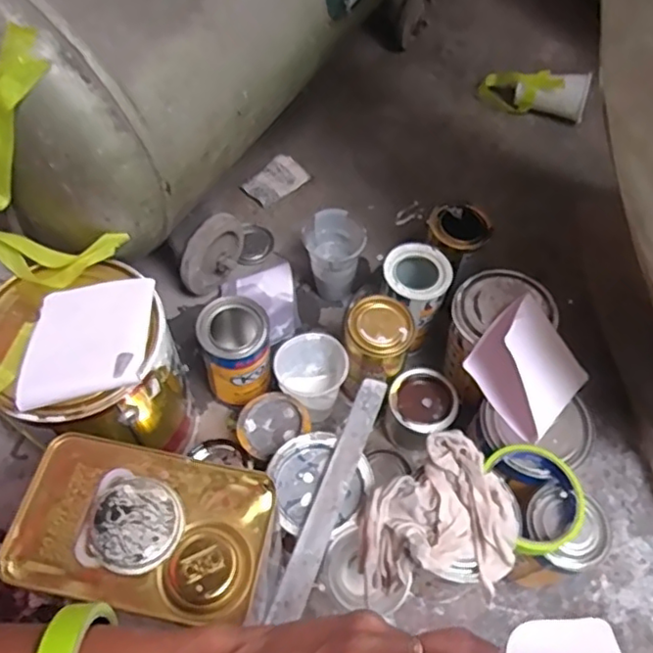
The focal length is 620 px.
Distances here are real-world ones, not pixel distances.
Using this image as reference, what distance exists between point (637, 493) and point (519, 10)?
37.62 inches

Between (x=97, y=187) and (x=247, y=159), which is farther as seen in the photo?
(x=247, y=159)

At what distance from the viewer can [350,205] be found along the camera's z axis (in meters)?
0.915

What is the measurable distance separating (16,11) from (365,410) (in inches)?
17.26

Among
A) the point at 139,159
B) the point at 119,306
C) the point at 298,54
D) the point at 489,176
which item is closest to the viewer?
the point at 139,159

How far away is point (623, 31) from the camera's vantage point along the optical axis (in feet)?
1.373

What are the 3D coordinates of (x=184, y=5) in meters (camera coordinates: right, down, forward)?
(-0.114, -0.257, 0.494)

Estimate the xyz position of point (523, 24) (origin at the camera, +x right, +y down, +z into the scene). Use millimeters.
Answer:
(376, -576, 1181)

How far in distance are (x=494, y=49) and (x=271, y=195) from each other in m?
0.553

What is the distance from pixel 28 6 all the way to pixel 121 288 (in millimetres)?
232

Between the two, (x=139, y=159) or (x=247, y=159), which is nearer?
(x=139, y=159)

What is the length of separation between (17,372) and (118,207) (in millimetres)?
163

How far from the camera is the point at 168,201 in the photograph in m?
0.554

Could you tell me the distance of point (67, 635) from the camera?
0.320 metres

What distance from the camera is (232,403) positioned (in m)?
0.718

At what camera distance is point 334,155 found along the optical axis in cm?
97.2

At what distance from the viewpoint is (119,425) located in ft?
1.790

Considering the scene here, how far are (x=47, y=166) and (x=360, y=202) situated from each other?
0.519 metres

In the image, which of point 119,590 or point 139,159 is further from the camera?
point 139,159

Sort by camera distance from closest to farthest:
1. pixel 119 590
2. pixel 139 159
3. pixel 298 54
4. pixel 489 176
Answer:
pixel 119 590, pixel 139 159, pixel 298 54, pixel 489 176

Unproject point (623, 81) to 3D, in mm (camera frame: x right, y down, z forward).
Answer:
(204, -169, 425)

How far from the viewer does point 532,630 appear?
25.7cm

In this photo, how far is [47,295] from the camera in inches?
21.89
